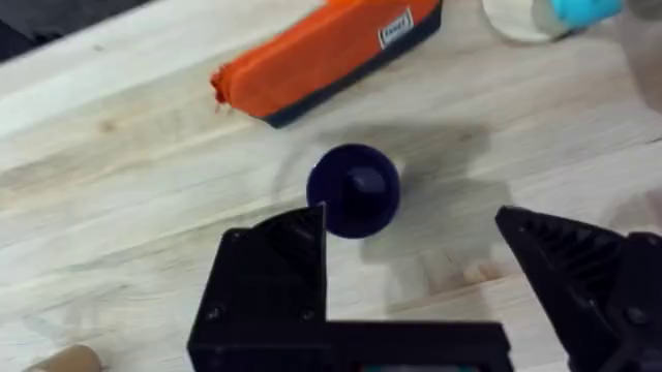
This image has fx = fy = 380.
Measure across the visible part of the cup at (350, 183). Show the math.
True span ~ 7.5 cm
Endpoints: (327, 153), (383, 227)
Apparent span = sqrt((383 - 327)**2 + (227 - 153)**2) = 93 px
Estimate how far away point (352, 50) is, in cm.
35.2
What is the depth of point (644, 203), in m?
0.357
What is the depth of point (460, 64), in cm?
39.0
